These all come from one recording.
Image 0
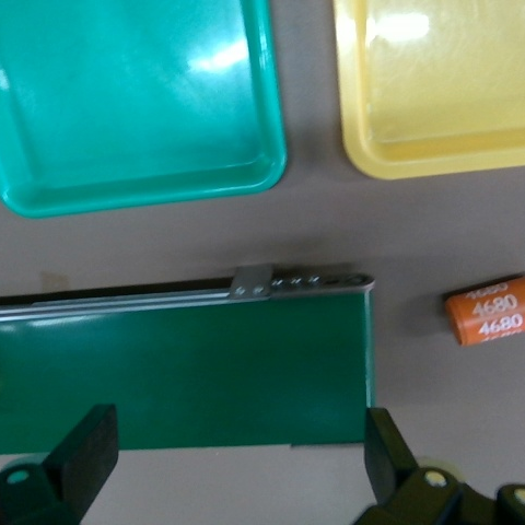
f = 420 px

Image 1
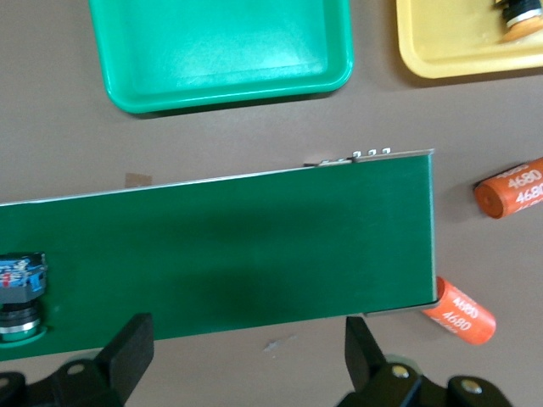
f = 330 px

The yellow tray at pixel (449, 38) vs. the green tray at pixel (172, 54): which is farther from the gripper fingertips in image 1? yellow tray
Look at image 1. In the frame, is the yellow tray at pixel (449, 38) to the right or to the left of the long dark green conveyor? right
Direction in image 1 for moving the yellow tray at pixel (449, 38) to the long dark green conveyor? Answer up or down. down
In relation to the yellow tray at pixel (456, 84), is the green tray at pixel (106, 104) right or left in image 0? left
